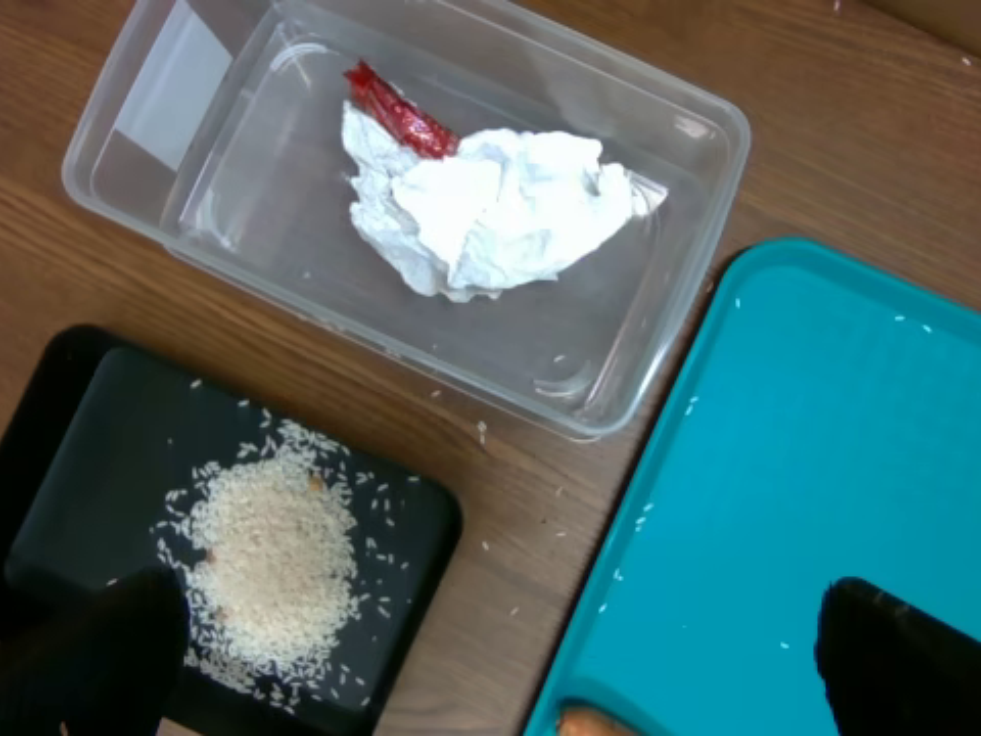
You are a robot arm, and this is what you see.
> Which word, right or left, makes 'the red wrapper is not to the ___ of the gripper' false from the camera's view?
Left.
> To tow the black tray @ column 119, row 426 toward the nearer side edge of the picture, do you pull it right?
No.
